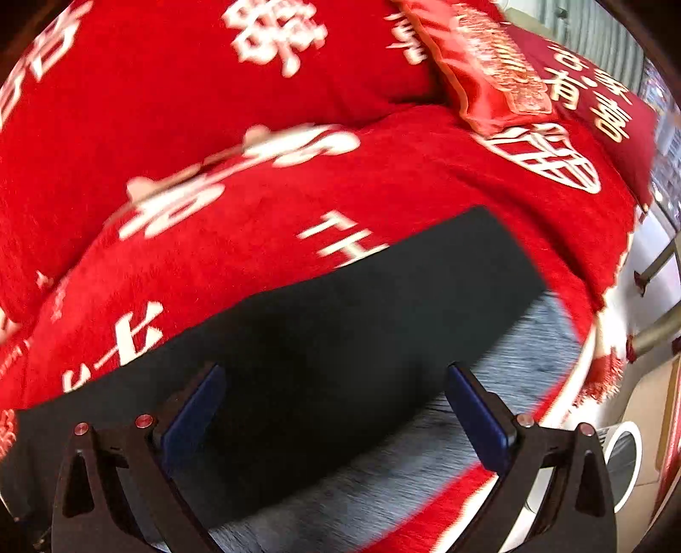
[INFO] the spot at (253, 397) distance to camera (cm): 13
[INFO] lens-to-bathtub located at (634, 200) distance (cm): not in this picture
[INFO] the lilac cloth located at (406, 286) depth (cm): not in this picture
[INFO] red blanket visible: yes
